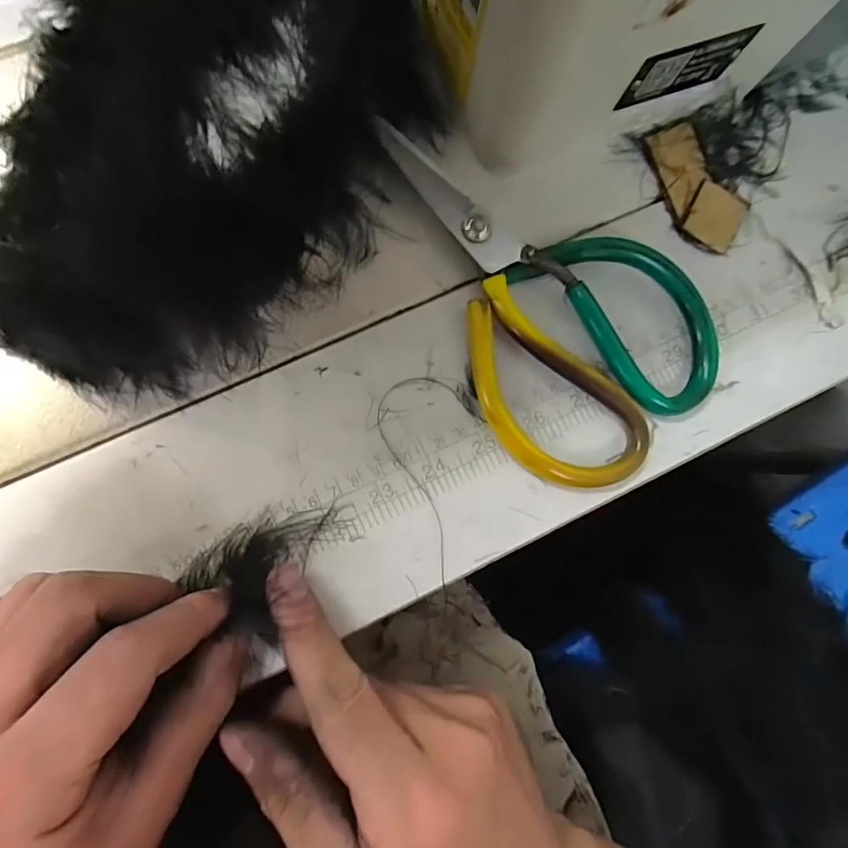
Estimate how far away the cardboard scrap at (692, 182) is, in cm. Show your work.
Edges: (647, 133), (730, 249)
Real size ≈ 7.0 cm
Apparent size = √((730 − 647)² + (249 − 133)²) = 143 px
Focal length ≈ 500 px
Depth = focal length × real size ÷ apparent size = 500 × 7.0 ÷ 143 = 24.5 cm
